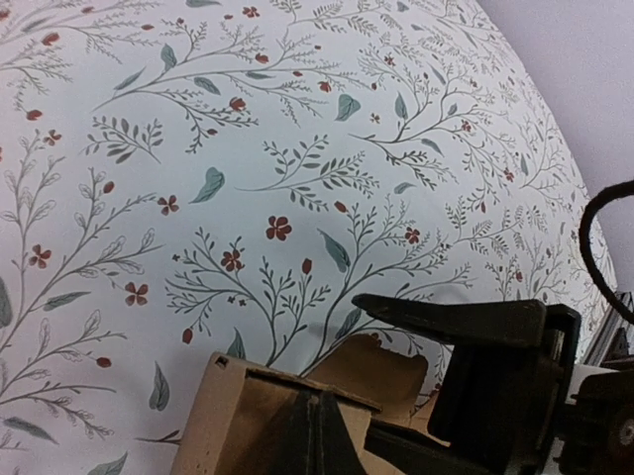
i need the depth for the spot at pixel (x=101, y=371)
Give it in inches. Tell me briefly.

Relative to the camera, the spot at pixel (x=101, y=371) sits at a depth of 5.7 in.

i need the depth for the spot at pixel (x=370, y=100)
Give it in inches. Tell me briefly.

Relative to the camera, the spot at pixel (x=370, y=100) sits at a depth of 10.8 in.

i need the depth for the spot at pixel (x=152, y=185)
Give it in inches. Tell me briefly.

Relative to the camera, the spot at pixel (x=152, y=185) sits at a depth of 7.2 in.

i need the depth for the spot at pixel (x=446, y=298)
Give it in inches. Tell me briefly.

Relative to the camera, the spot at pixel (x=446, y=298) sits at a depth of 9.7 in.

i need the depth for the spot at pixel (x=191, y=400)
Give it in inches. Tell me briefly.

Relative to the camera, the spot at pixel (x=191, y=400) sits at a depth of 6.3 in.

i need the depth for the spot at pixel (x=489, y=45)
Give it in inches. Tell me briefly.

Relative to the camera, the spot at pixel (x=489, y=45) sits at a depth of 17.1 in.

